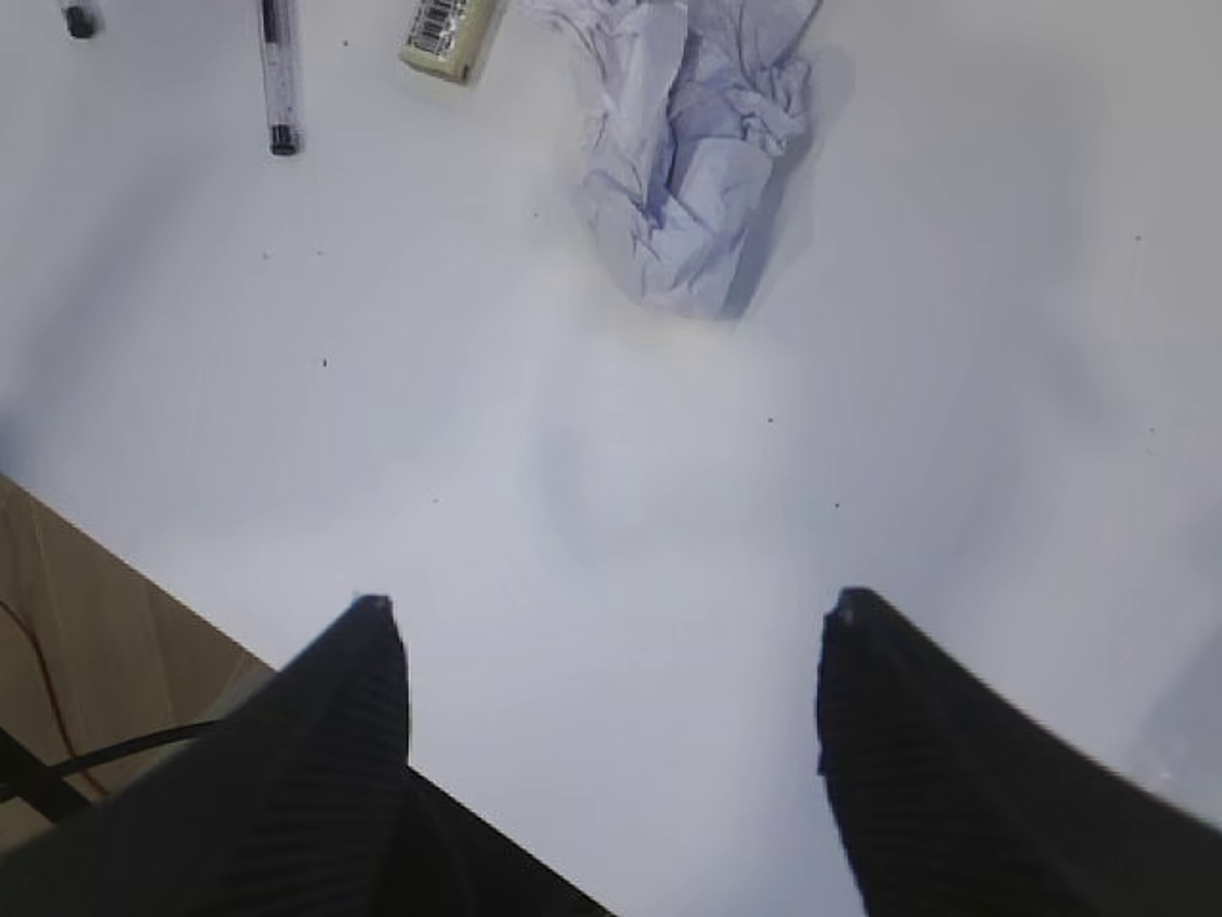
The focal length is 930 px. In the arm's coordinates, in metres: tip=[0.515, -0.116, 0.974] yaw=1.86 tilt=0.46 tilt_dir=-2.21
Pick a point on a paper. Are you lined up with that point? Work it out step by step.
Paper: pixel (694, 85)
Where the gripper would land: (757, 467)
Gap right in the image ≈ -0.018 m
Gap up in the image ≈ 0.115 m
Image right, in the arm's axes = (cos(yaw), sin(yaw)) = (cos(1.86), sin(1.86)) = (-0.285, 0.958)
Image up, in the arm's axes = (-sin(yaw), cos(yaw)) = (-0.958, -0.285)
Move = gap right · image right + gap up · image up = -0.018 · (-0.285, 0.958) + 0.115 · (-0.958, -0.285) = (-0.105, -0.050) m
Goal = tip + move = (0.515, -0.116) + (-0.105, -0.050) = (0.410, -0.166) m
Distance to move = √((-0.105)² + (-0.050)²) = 0.116 m
Lined up (within 0.02 m)? 0.116 ≥ 0.02, so no
